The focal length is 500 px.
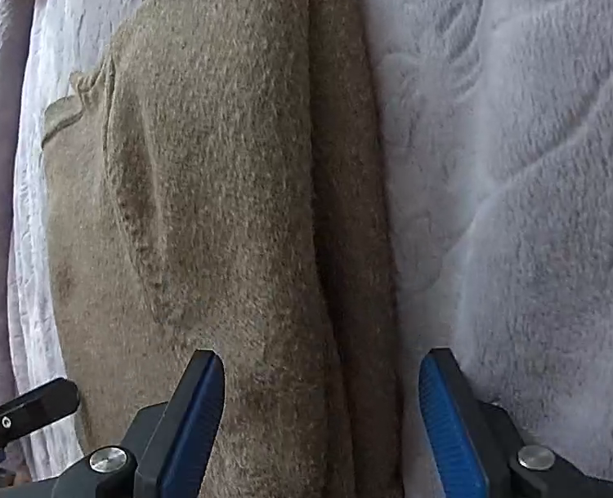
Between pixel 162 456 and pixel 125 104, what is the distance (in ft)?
0.410

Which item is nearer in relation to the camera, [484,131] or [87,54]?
[484,131]

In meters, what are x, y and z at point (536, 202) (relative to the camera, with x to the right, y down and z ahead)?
(0.044, -0.009, 0.090)

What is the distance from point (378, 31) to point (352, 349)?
0.271ft

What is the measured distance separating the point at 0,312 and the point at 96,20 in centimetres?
58.9

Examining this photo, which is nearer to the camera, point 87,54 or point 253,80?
point 253,80

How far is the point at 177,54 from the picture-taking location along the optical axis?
13.9 cm

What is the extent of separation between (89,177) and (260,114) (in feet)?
0.473

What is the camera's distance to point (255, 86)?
0.118 meters

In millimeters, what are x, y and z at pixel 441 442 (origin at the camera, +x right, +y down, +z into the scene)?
(27, 40, 95)

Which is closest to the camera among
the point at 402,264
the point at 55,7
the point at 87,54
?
the point at 402,264

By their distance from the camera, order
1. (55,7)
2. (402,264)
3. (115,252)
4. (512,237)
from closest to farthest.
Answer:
1. (512,237)
2. (402,264)
3. (115,252)
4. (55,7)

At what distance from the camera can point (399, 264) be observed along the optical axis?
0.405ft

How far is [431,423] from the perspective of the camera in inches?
4.03

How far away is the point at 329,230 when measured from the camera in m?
0.129

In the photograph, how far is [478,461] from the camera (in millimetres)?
77

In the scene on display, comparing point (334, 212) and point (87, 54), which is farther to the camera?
point (87, 54)

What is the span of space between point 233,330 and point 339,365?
0.029 metres

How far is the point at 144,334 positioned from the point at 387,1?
13.7 cm

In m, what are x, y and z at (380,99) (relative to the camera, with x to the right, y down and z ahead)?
(0.019, -0.038, 0.124)

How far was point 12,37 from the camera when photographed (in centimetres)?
56.5

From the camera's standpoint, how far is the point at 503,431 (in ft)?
0.283

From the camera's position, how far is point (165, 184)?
144 mm
